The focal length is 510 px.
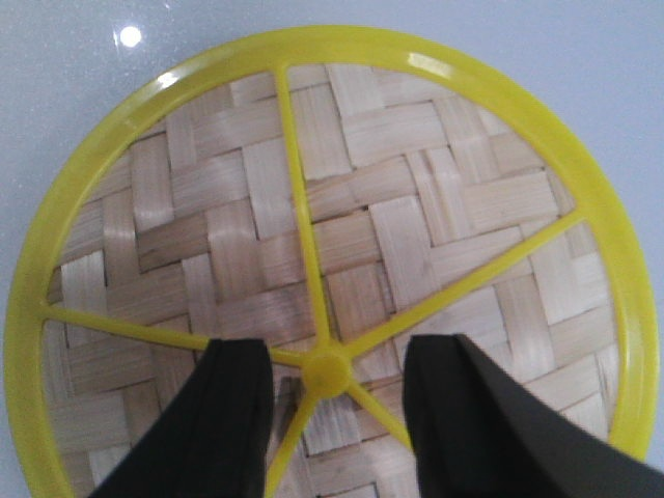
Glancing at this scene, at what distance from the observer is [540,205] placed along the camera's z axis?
167 mm

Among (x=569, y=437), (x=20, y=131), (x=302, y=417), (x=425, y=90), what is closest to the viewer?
(x=569, y=437)

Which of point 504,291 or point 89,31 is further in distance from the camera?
point 89,31

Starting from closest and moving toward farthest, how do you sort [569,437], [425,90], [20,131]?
[569,437]
[425,90]
[20,131]

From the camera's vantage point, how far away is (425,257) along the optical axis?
156mm

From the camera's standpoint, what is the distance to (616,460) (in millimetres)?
69

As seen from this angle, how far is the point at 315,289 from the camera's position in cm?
15.1

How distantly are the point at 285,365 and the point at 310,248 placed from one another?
0.035 m

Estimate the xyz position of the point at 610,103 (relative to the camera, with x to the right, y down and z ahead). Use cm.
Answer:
(10.7, -5.1, 19.5)

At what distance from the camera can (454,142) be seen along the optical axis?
0.167 metres

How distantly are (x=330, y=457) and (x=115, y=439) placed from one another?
2.67 inches

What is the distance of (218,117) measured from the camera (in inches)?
6.68

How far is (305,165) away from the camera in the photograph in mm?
162

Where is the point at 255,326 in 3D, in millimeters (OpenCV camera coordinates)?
(-22, 27, 153)

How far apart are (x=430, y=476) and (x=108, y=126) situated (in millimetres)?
148

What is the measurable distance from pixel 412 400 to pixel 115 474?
0.192ft

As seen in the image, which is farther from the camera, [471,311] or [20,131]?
[20,131]

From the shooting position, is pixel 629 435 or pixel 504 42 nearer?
pixel 629 435

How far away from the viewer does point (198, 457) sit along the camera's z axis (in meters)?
0.076

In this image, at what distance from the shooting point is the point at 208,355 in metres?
0.103

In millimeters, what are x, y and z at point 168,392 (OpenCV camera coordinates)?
(-49, 47, 156)

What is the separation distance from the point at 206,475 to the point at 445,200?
0.113 metres

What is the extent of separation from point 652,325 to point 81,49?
0.744 feet
